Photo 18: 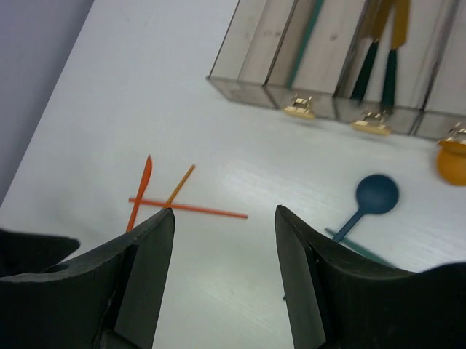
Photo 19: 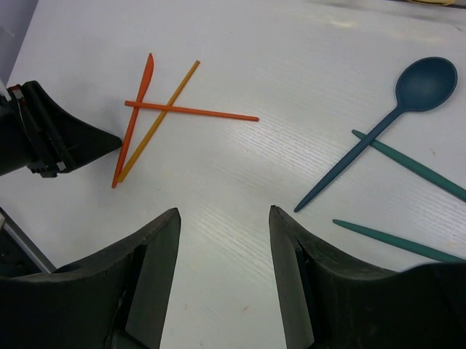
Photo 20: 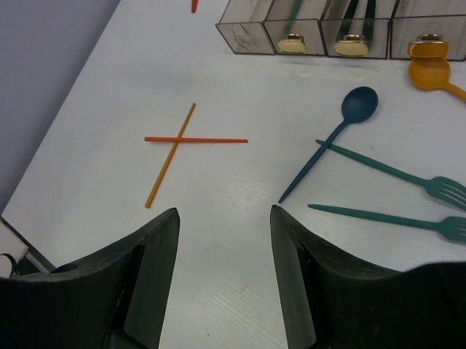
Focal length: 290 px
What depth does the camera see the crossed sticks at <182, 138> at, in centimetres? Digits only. 46.0
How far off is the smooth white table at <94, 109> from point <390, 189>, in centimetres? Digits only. 57.0
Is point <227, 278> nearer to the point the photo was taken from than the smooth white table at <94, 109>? yep
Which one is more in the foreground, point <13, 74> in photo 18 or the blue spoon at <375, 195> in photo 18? blue spoon at <375, 195> in photo 18
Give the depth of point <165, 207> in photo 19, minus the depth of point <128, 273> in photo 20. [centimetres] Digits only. 27.1
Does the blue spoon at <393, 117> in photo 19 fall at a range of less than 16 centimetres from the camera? nope
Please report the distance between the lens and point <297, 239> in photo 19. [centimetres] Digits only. 9.9
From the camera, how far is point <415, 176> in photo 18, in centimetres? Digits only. 29.6
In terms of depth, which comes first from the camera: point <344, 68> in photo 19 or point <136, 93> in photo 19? point <344, 68> in photo 19
